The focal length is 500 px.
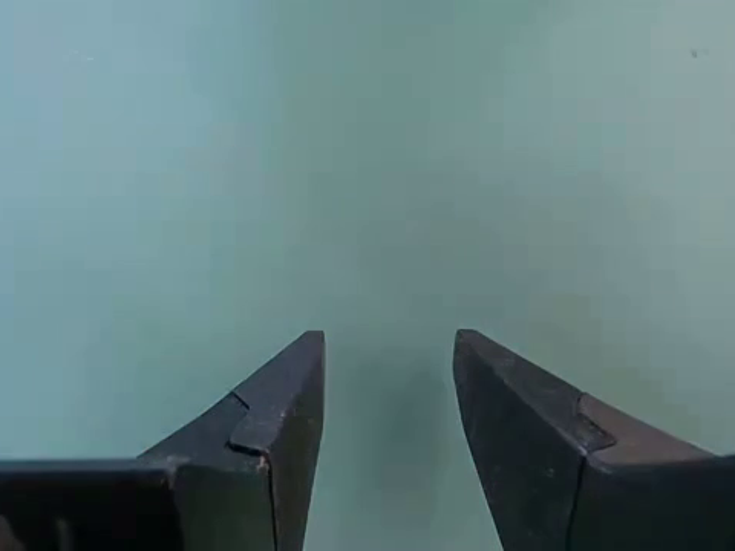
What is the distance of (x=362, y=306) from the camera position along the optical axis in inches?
4.85

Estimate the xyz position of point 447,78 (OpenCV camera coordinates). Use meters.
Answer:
(0.021, -0.051, 0.129)

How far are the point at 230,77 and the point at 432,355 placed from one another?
9.0 centimetres

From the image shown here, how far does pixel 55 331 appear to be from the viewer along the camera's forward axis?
4.96 inches

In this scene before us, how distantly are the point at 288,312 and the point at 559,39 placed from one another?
0.099 metres

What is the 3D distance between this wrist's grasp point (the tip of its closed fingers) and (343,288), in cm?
2.5

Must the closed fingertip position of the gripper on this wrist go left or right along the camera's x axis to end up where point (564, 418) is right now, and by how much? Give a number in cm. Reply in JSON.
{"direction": "right", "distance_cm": 1.9}

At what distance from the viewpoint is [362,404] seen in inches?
4.73

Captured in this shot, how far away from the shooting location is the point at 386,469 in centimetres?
11.8

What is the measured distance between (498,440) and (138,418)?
87 millimetres

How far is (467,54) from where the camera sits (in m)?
0.130

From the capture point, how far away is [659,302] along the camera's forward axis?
0.119 m

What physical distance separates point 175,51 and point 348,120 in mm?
52

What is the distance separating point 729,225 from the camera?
121mm

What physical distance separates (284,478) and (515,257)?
80 mm

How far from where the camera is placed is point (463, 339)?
4.14 inches

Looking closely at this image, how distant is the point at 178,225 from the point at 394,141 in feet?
0.197

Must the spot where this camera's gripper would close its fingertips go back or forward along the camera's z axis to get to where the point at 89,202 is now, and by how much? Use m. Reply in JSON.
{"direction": "forward", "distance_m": 0.021}

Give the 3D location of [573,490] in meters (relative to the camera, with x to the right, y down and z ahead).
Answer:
(0.026, 0.027, 0.064)

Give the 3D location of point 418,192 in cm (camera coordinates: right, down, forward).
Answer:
(1.3, -2.1, 12.6)

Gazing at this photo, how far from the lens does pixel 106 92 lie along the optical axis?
134mm

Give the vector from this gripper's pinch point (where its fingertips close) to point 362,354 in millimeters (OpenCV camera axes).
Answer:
(-9, 1, 12)
